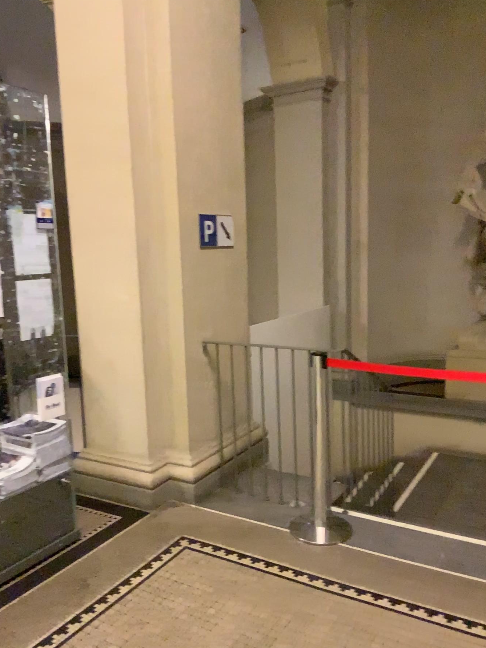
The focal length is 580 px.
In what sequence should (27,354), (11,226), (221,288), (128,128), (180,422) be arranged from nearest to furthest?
(11,226) < (27,354) < (128,128) < (180,422) < (221,288)

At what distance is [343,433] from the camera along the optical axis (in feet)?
11.7

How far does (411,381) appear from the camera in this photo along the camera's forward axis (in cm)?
292

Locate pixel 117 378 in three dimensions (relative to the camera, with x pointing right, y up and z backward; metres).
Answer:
(-0.80, -0.35, -3.66)

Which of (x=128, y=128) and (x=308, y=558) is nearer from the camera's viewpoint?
(x=308, y=558)

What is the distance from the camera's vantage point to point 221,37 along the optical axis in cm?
390

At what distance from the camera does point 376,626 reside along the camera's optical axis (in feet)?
7.90

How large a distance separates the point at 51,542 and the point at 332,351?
1.87 meters

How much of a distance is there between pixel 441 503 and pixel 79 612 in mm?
3106

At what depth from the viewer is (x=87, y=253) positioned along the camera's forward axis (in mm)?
3652

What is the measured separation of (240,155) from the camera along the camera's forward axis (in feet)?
13.7

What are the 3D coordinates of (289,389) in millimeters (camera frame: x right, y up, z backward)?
(276, -392, -3455)

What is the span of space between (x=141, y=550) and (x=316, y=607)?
1.00 meters

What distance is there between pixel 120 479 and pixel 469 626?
2.19 meters

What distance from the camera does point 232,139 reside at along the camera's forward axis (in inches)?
159

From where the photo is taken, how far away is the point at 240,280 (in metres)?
4.20

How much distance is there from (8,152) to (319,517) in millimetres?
2484

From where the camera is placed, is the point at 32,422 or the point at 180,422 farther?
the point at 180,422

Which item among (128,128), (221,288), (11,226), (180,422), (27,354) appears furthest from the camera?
(221,288)

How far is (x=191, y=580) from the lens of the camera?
2.77 metres

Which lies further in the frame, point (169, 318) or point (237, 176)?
point (237, 176)

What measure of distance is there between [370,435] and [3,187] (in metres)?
2.76

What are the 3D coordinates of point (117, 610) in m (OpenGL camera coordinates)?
(-0.56, -1.27, -2.56)
